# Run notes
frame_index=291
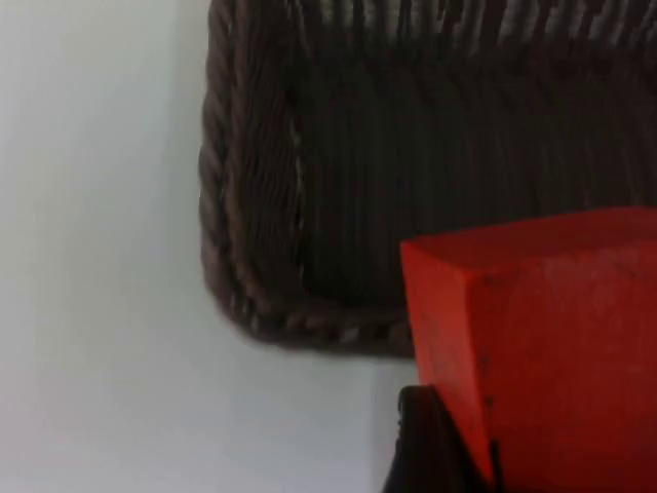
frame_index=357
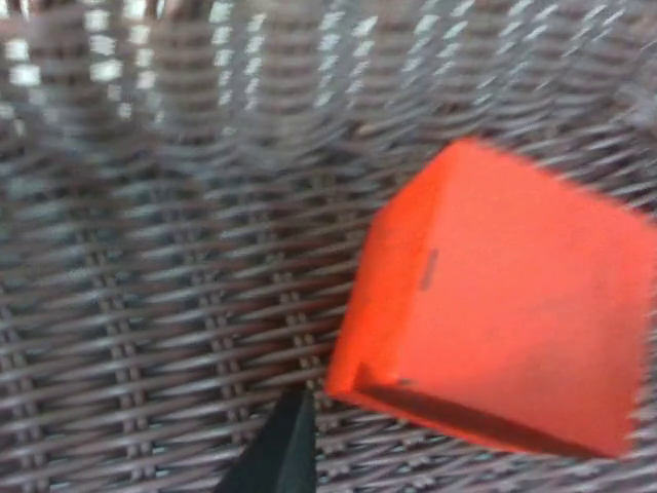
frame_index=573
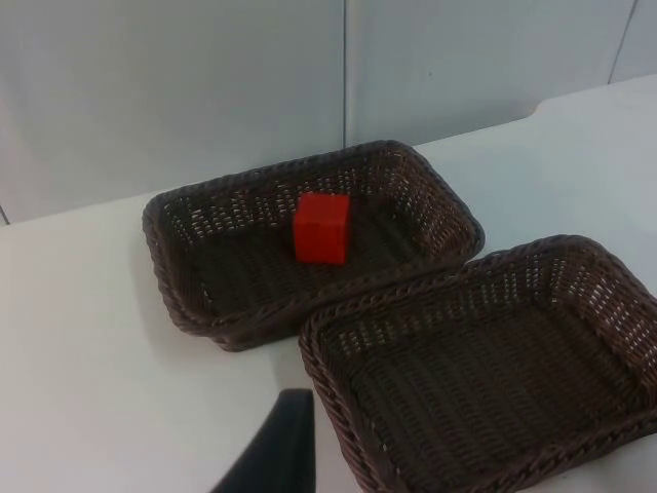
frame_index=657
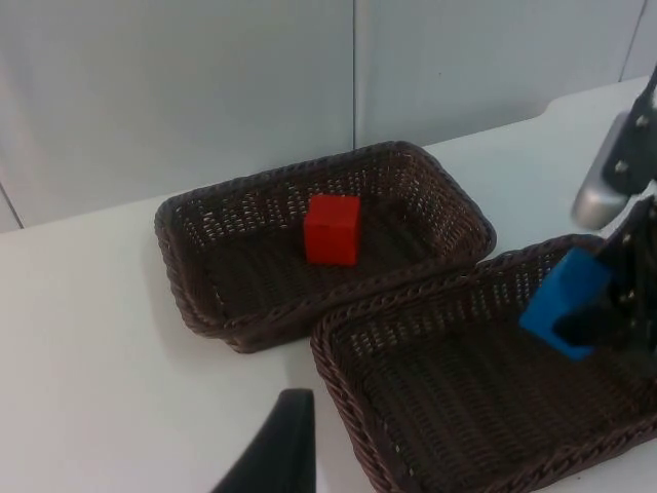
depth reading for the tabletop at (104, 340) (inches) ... 22.8
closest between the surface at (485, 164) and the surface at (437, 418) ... surface at (437, 418)
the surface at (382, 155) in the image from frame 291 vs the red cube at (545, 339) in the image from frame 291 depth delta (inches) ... 8.2
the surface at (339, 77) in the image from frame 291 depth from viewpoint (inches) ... 11.9
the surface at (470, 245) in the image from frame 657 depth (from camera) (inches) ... 22.6
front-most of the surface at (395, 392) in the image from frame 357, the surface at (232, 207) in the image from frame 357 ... surface at (395, 392) in the image from frame 357
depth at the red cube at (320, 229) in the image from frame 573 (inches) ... 22.8
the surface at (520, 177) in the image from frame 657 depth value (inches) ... 29.1
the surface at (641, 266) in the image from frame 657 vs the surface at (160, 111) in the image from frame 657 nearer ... surface at (641, 266) in the image from frame 657
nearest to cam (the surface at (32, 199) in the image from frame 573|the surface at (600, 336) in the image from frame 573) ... surface at (600, 336) in the image from frame 573
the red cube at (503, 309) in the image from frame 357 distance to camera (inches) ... 4.5
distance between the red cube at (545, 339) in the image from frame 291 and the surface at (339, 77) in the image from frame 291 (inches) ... 9.5
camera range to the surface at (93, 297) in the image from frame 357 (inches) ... 5.8
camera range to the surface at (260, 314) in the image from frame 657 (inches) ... 19.9
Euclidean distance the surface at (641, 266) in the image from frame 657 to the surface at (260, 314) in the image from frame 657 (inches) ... 10.9
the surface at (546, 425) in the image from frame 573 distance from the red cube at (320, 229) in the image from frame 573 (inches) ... 9.9
